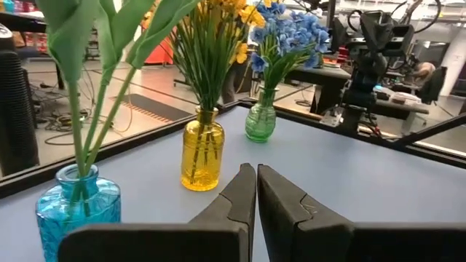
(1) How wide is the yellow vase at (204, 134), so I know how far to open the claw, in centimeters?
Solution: 6.0 cm wide.
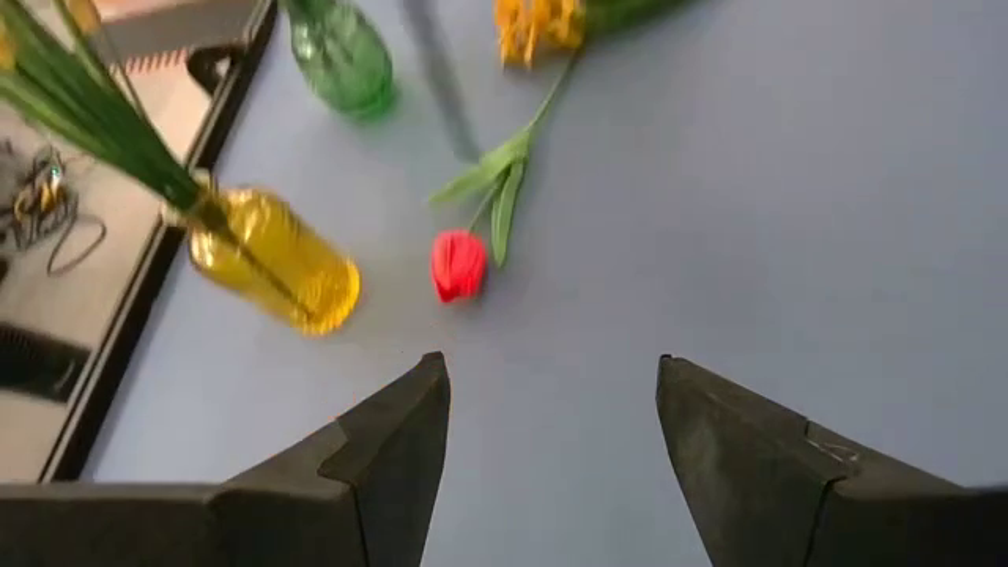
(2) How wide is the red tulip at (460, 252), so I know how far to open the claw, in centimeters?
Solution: 3.4 cm wide.
